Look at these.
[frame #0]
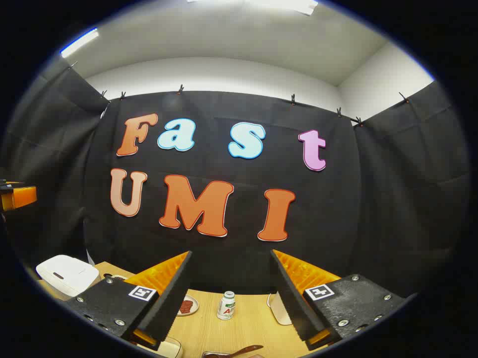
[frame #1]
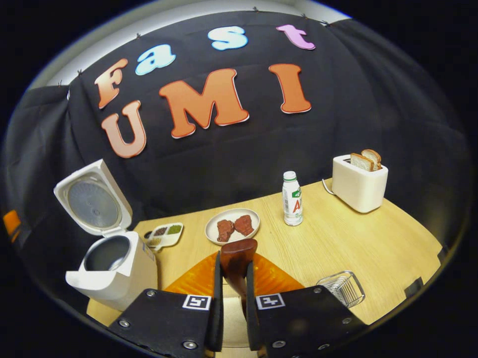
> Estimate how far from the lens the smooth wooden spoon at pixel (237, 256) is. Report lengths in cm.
10.7cm
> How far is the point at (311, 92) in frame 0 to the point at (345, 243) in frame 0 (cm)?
202.5cm
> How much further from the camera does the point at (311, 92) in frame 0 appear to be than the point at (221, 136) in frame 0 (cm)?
85.5cm
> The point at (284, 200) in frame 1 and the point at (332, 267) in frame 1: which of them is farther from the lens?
the point at (284, 200) in frame 1
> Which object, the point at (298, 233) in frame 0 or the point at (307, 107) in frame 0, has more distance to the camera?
the point at (307, 107) in frame 0
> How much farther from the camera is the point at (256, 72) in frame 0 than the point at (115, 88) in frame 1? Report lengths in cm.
104.8cm
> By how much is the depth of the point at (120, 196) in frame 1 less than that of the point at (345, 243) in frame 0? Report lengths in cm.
40.2cm
